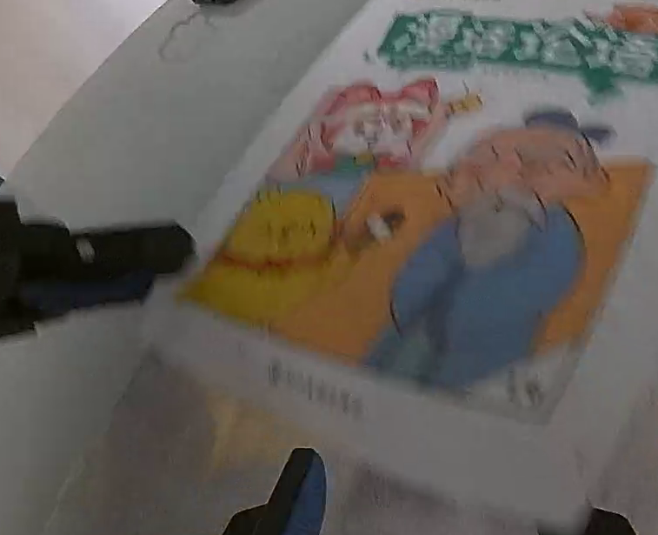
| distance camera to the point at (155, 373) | 19 centimeters |
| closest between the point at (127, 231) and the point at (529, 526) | The point at (529, 526) |
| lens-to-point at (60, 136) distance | 40 centimeters |
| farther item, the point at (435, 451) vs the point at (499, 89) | The point at (499, 89) |
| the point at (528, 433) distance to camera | 12 centimeters |
